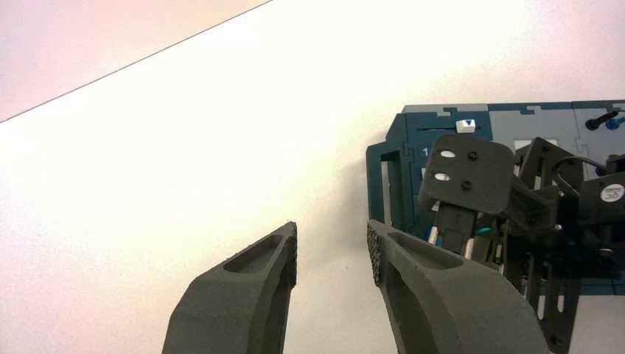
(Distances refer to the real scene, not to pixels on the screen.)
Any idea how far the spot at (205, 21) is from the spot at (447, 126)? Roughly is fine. about 41 cm
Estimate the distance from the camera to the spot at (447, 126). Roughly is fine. about 37 cm
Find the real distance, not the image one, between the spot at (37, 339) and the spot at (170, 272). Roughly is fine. about 19 cm
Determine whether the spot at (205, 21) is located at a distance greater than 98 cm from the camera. no
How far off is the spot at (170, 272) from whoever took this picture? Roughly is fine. about 43 cm
